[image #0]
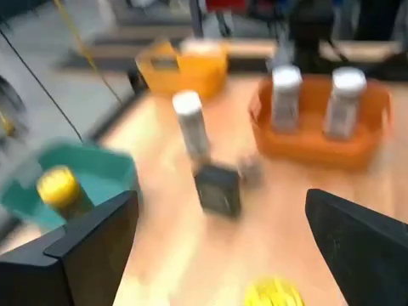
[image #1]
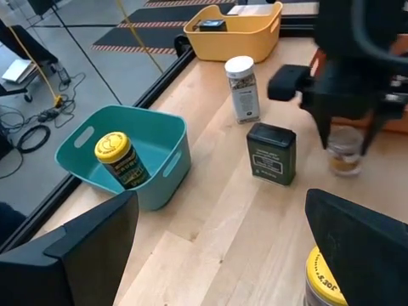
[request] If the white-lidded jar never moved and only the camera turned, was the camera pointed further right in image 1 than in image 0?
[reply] Yes
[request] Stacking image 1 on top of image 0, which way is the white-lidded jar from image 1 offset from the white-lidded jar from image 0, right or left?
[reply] Left
